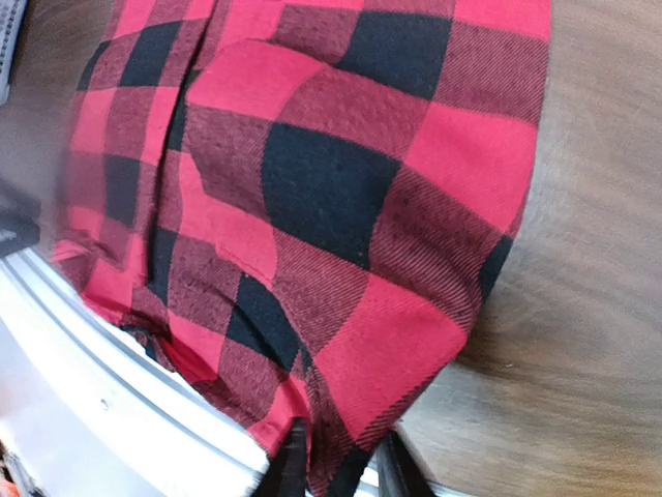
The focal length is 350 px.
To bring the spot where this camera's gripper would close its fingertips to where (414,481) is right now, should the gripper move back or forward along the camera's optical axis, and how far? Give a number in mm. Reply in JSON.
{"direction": "back", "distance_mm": 33}

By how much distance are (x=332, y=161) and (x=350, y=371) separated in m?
0.067

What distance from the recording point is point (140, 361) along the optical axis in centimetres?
18.9

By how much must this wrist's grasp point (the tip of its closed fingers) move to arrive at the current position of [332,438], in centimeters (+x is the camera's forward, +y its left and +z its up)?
(0.0, 0.3, -0.1)

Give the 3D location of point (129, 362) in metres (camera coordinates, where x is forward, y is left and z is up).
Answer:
(0.193, 0.134, -0.076)

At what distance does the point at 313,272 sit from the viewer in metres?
0.121

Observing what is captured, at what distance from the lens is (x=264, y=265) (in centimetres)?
13.5

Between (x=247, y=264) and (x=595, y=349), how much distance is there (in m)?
0.144

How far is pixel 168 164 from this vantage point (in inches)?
6.22

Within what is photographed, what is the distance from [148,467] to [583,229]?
0.302 meters

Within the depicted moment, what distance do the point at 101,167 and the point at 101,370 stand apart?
14.6 centimetres

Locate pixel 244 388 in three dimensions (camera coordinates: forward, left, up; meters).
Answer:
(0.145, 0.041, -0.064)

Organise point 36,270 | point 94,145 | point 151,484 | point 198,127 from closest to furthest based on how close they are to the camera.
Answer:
point 198,127, point 94,145, point 151,484, point 36,270

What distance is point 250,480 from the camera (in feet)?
0.547

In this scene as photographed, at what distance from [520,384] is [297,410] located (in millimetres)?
89

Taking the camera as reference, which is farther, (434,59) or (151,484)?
(151,484)

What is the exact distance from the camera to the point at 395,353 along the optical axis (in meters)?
0.099

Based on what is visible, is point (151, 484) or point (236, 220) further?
point (151, 484)

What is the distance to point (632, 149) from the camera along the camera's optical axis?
9.4 cm

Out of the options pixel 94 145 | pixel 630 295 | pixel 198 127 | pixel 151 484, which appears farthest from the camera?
pixel 151 484

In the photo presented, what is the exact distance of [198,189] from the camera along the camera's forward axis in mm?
150

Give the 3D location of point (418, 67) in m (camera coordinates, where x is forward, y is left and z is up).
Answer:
(0.114, -0.030, 0.065)

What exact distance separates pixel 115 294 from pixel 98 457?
185 mm

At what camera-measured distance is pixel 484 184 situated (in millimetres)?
108

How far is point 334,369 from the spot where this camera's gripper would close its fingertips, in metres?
0.020

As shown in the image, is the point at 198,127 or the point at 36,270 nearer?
the point at 198,127

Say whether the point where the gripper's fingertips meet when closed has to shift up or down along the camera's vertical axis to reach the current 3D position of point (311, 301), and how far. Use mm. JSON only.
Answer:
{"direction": "up", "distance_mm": 36}
